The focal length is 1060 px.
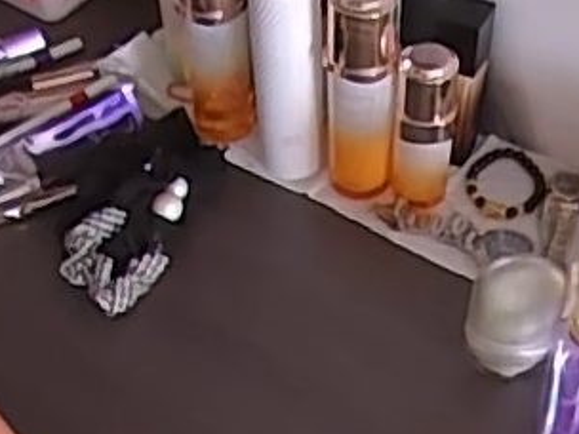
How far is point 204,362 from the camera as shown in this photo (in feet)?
2.173

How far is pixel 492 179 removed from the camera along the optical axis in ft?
2.490

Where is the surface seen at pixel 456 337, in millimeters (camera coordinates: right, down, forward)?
(105, 76, 666)

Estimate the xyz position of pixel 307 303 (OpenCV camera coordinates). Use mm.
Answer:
(12, 57, 695)

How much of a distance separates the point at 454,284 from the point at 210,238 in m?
0.167

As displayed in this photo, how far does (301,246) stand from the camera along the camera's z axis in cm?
73.2

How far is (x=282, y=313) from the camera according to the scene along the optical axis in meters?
0.687

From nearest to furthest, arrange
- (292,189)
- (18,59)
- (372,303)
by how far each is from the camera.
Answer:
(372,303)
(292,189)
(18,59)

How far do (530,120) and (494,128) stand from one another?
0.101ft

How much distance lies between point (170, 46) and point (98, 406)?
0.307 meters

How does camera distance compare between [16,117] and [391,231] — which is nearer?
[391,231]

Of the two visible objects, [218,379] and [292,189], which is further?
[292,189]

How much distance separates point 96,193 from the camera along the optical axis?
70.6 centimetres

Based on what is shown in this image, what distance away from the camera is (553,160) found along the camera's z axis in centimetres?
75.8

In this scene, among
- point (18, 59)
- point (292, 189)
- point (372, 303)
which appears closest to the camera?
point (372, 303)

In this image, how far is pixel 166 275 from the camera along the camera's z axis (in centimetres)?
70.0

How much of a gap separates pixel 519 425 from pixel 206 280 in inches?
8.75

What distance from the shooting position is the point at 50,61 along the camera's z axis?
0.863m

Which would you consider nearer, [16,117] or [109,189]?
[109,189]

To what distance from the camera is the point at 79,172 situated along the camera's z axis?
744 millimetres

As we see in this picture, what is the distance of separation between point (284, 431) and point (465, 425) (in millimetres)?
106

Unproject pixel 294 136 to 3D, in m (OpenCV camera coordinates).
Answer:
(0.003, -0.056, 0.734)

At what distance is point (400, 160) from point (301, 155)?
0.073 m
